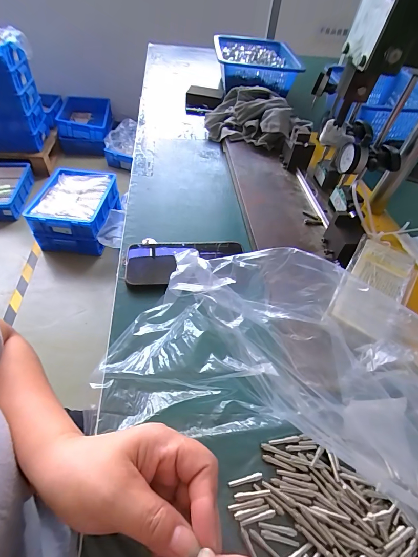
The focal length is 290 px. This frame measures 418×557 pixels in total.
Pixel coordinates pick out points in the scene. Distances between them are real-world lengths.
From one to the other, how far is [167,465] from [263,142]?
583mm

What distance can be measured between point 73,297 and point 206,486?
48.75 inches

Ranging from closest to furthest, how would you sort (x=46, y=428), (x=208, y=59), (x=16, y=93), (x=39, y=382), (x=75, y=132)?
(x=46, y=428) → (x=39, y=382) → (x=208, y=59) → (x=16, y=93) → (x=75, y=132)

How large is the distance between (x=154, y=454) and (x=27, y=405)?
0.453ft

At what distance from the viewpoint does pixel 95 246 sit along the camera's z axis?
4.573ft

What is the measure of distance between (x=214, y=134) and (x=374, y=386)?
59.5cm

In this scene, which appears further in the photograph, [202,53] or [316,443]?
[202,53]

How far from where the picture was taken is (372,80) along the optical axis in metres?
0.329

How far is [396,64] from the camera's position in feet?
0.980

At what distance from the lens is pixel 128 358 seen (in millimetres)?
298

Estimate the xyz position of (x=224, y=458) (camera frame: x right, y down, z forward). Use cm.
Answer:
(1.3, 15.6, 25.5)

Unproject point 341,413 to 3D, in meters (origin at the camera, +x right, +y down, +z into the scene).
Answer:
(0.123, 0.125, 0.273)

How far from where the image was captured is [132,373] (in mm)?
276

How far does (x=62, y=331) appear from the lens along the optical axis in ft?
3.878

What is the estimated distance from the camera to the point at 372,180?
1.818 ft

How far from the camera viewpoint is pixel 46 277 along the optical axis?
136.4 centimetres

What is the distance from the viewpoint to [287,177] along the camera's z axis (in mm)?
539

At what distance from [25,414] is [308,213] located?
1.458ft

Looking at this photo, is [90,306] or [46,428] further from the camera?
[90,306]

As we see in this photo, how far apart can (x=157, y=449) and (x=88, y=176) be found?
5.181 feet

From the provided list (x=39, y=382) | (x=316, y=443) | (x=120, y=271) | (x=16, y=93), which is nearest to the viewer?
(x=316, y=443)

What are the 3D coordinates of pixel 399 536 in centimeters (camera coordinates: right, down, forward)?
(14.2, 19.3, 22.0)

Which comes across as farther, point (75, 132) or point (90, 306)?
point (75, 132)
